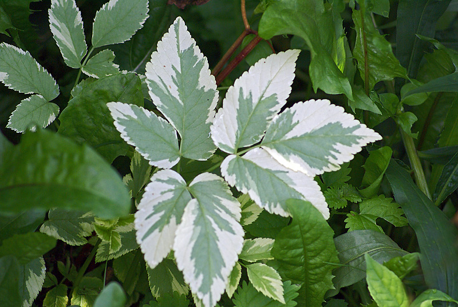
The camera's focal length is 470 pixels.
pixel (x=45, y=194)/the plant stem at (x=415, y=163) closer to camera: Pixel (x=45, y=194)
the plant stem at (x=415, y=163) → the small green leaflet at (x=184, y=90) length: 0.126 m
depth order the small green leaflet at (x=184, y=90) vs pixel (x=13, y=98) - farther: Pixel (x=13, y=98)
